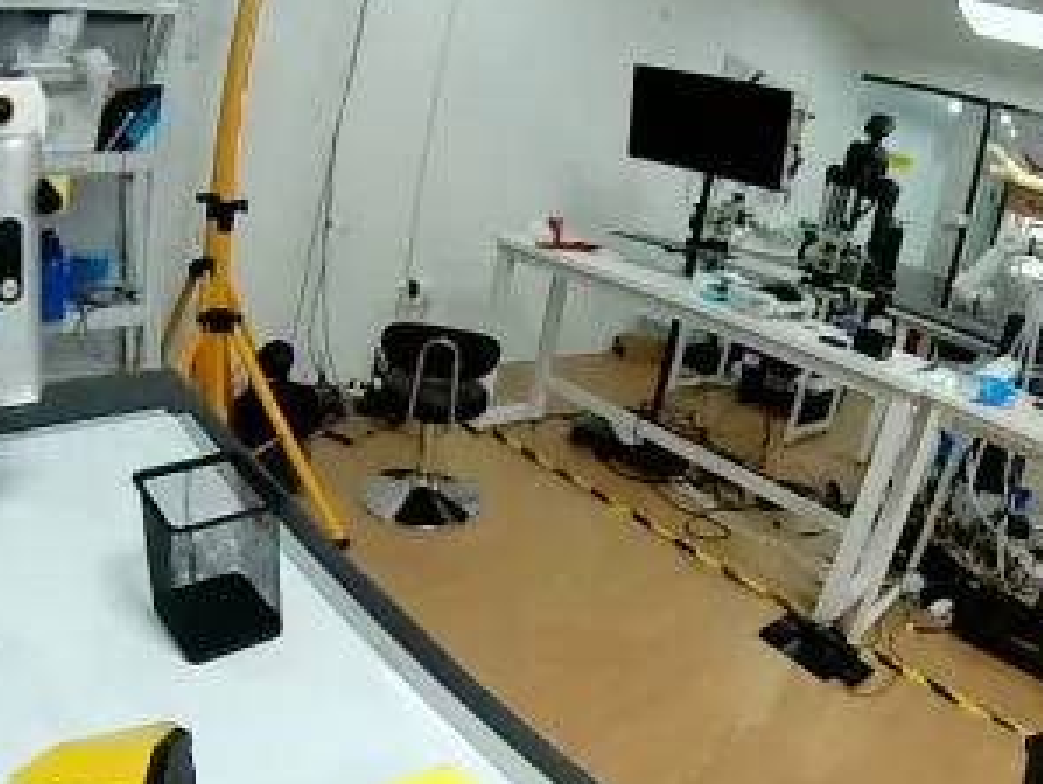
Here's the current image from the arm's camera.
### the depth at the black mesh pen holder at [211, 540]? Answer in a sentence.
The black mesh pen holder at [211, 540] appears at a camera distance of 36.4 cm.

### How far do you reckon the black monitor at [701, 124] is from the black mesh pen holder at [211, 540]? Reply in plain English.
Straight-line distance, the black monitor at [701, 124] to the black mesh pen holder at [211, 540]: 234.3 cm.

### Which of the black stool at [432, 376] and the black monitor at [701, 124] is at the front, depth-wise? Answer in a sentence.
Of the black stool at [432, 376] and the black monitor at [701, 124], the shallower in depth is the black stool.

